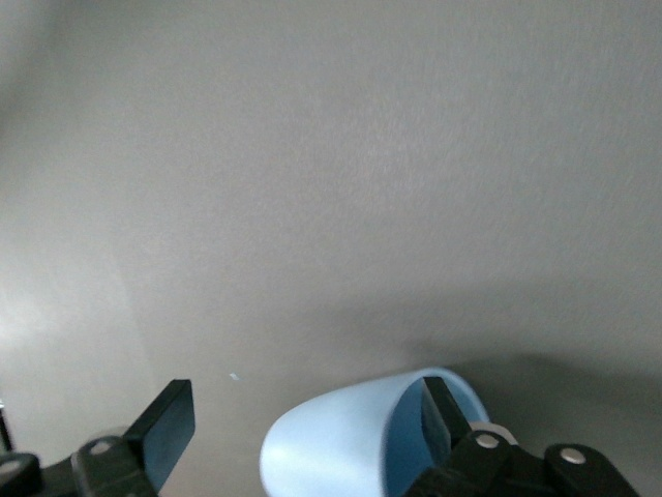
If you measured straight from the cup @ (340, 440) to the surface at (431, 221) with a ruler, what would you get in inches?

4.1

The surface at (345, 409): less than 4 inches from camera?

No

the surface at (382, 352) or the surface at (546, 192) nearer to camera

surface at (546, 192)

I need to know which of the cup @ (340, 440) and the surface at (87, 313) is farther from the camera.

surface at (87, 313)

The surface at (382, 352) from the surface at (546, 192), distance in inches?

4.6

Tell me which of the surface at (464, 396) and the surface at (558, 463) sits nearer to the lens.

surface at (558, 463)

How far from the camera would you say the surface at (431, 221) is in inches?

7.5

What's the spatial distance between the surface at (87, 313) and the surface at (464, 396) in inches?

18.2

